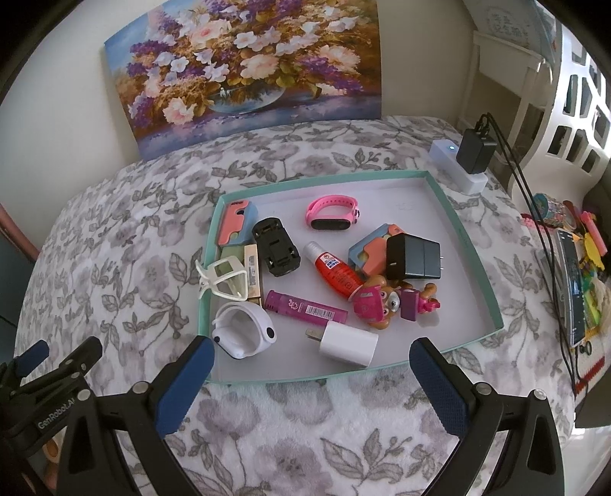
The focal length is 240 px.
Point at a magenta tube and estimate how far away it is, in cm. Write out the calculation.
Location: (317, 314)
Opposite edges: (265, 299), (345, 321)
Apparent span = √((345 - 265)² + (321 - 299)²) = 83 px
Actual span ≈ 8.1 cm
Distance from the camera = focal length × actual span / apparent span = 240 × 8.1 / 83 = 23.4 cm
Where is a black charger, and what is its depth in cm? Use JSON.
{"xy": [476, 150], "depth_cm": 24.5}
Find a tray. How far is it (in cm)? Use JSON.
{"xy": [406, 198], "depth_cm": 29.5}
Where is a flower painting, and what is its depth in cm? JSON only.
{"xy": [213, 92], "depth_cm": 36.2}
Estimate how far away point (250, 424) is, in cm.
18.2
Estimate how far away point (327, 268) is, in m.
0.231
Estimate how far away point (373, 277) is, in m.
0.209
